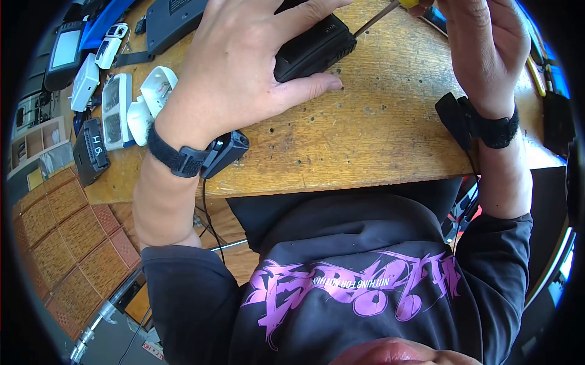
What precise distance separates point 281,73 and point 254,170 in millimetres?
127

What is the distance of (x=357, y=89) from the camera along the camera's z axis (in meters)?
0.174

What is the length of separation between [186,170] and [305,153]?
130mm

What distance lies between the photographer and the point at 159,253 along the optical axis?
0.220 m

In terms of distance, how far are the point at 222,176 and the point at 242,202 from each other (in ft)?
0.724

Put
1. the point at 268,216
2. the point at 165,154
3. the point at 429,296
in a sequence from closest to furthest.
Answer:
the point at 165,154 < the point at 429,296 < the point at 268,216

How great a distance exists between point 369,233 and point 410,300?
12.4 centimetres

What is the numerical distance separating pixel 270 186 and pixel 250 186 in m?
0.028

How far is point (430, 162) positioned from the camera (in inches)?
7.41

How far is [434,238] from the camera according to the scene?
278 millimetres

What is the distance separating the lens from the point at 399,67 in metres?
0.153

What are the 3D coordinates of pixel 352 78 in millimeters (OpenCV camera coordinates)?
(63, -114, 170)

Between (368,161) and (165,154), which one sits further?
(368,161)

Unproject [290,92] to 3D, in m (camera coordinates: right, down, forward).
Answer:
(-0.003, -0.079, 0.146)

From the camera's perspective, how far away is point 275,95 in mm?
141

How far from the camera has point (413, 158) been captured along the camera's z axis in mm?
192

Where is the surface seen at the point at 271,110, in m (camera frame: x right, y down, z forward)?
(-0.019, -0.063, 0.147)

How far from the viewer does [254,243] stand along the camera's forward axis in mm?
483

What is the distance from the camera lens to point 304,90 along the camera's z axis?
149 mm

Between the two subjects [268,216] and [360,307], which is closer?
[360,307]

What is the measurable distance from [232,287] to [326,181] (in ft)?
0.778

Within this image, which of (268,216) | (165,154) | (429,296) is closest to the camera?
(165,154)
